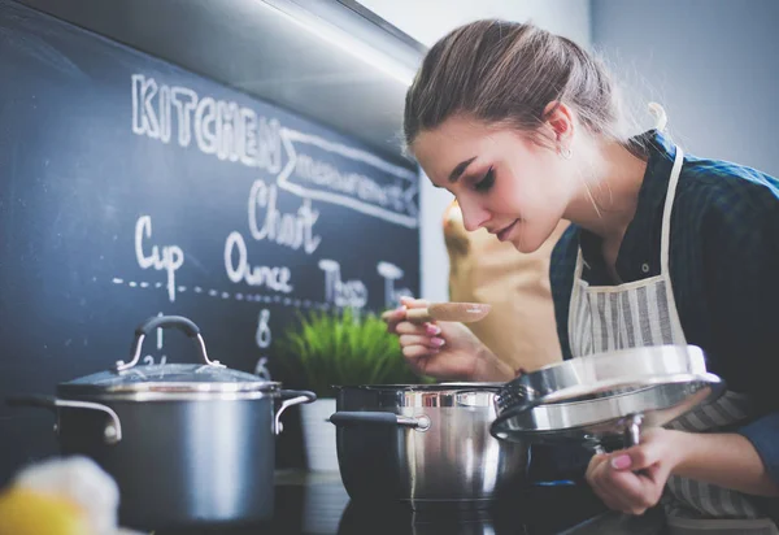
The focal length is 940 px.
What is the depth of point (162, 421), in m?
0.87
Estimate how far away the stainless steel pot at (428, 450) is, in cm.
104.2
